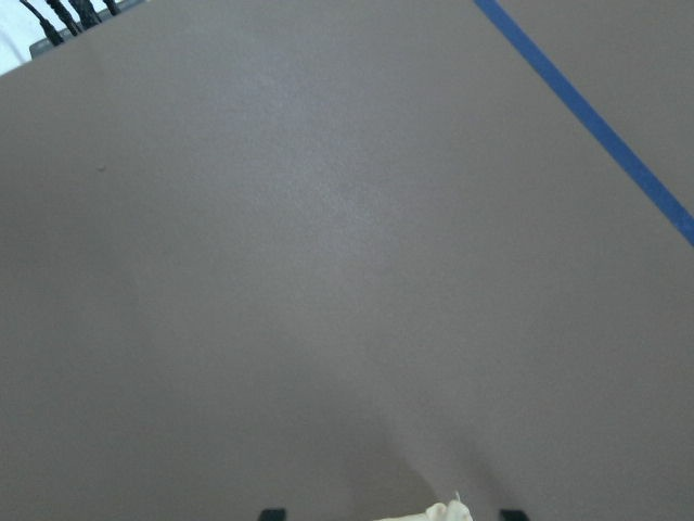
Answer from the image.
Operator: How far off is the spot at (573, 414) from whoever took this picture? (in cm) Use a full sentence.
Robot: The spot at (573, 414) is at a depth of 20.7 centimetres.
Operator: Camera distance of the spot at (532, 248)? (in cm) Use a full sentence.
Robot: Relative to the camera, the spot at (532, 248) sits at a depth of 23.0 centimetres.
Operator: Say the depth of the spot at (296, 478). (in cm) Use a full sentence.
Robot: The distance from the camera to the spot at (296, 478) is 20.0 centimetres.
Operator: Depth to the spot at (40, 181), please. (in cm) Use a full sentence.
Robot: Seen from the camera, the spot at (40, 181) lies at a depth of 24.5 centimetres.
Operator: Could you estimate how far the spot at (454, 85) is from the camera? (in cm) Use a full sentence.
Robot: The estimated depth of the spot at (454, 85) from the camera is 25.8 centimetres.
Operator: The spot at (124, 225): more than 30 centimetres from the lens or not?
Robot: No
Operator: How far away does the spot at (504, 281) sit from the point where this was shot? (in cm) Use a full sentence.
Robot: The spot at (504, 281) has a depth from the camera of 22.5 centimetres.
